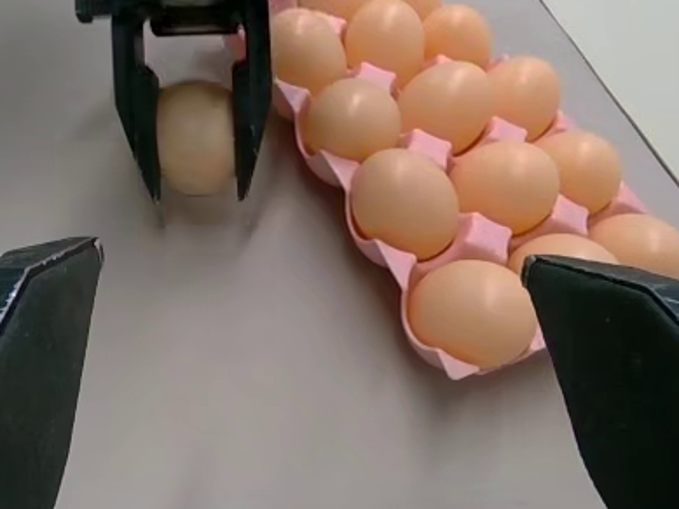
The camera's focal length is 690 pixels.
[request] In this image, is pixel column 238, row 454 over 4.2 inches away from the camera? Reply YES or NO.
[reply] YES
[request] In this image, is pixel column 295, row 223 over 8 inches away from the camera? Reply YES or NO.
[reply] YES
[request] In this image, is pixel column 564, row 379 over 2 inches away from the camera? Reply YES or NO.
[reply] YES
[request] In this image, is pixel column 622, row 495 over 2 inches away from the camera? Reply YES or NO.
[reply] YES
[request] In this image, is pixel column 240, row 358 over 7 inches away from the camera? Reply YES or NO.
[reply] YES
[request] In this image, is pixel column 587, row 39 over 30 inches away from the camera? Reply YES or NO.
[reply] NO
